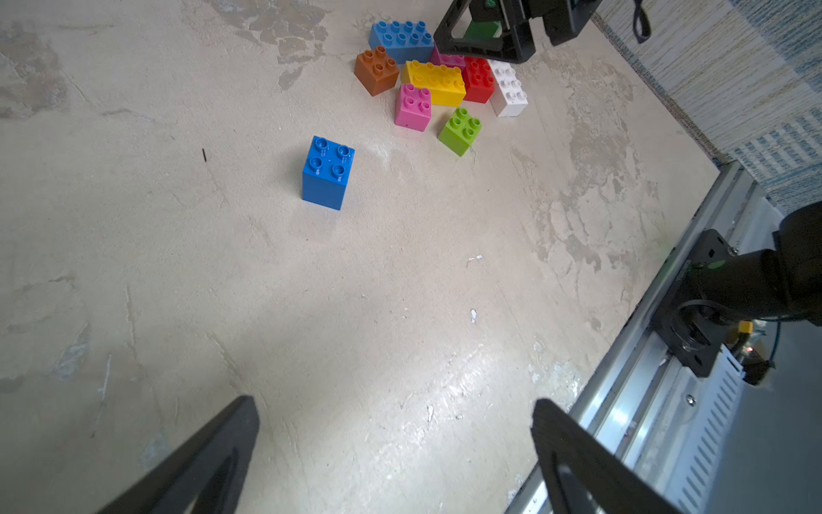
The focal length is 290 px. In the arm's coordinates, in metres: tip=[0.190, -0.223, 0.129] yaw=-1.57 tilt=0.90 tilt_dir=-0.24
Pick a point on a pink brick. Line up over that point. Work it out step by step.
Pink brick: pixel (412, 113)
Going straight down, the gripper lands at: (351, 393)
Gap right in the picture ≈ 0.042 m
Gap up in the picture ≈ 0.225 m
Picture right, in the arm's axes = (cos(yaw), sin(yaw)) = (cos(-1.57), sin(-1.57)) = (0.001, -1.000)
Picture up, in the arm's axes = (-sin(yaw), cos(yaw)) = (1.000, 0.001)
Move = gap right · picture right + gap up · picture up = 0.042 · (0.001, -1.000) + 0.225 · (1.000, 0.001) = (0.225, -0.042) m
New position = tip + move = (0.190, -0.223) + (0.225, -0.042) = (0.415, -0.265) m
Distance to move = √(0.225² + (-0.042)²) = 0.229 m
Lined up already (within 0.02 m)? 0.229 ≥ 0.02, so no
